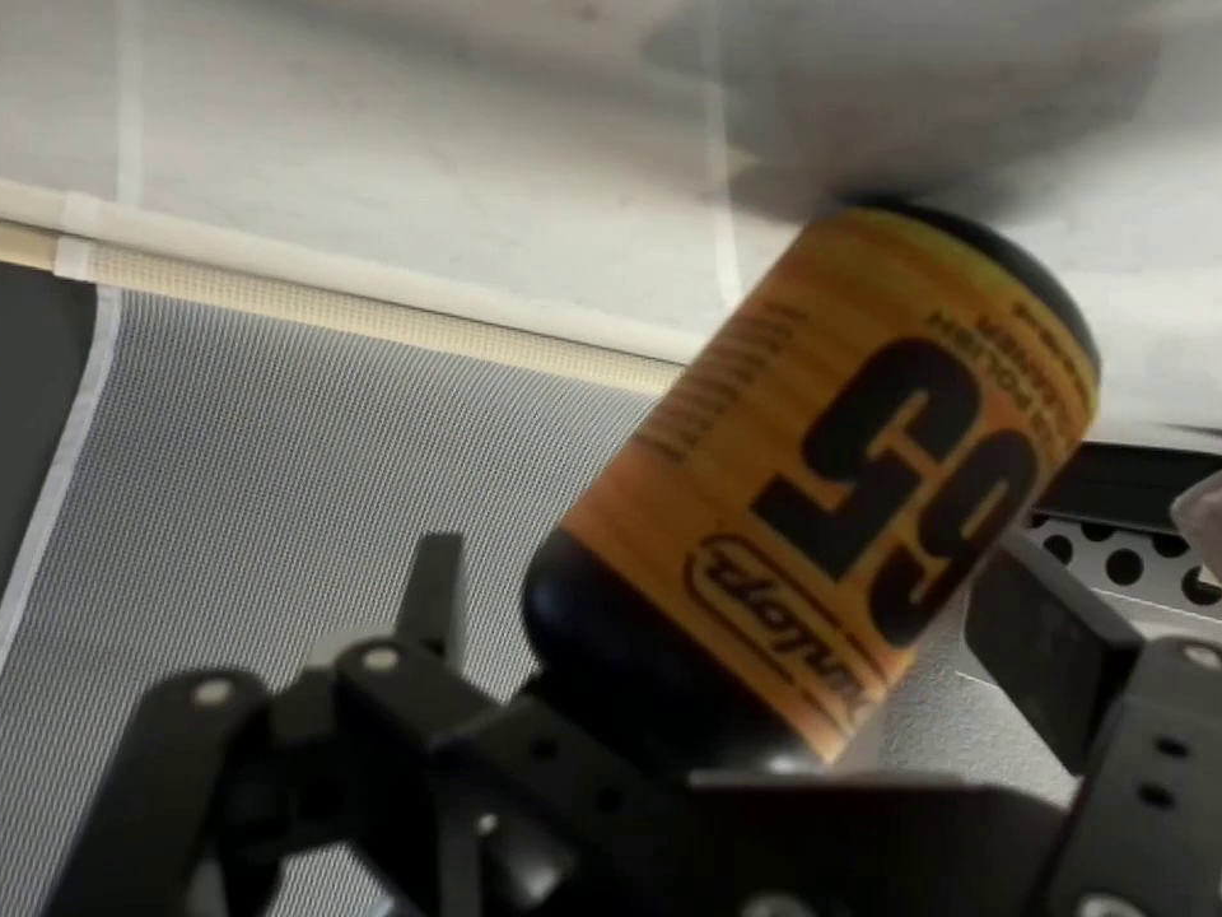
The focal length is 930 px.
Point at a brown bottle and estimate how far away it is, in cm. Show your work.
Location: (867, 424)
Endpoints: (673, 387), (943, 602)
Span in the image = √((943 − 673)² + (602 − 387)²) = 345 px
Actual span ≈ 4.4 cm
Depth = focal length × actual span ÷ span in the image = 930 × 4.4 ÷ 345 = 11.9 cm
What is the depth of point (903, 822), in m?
0.090
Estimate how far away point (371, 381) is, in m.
0.464
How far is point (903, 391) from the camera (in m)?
0.113
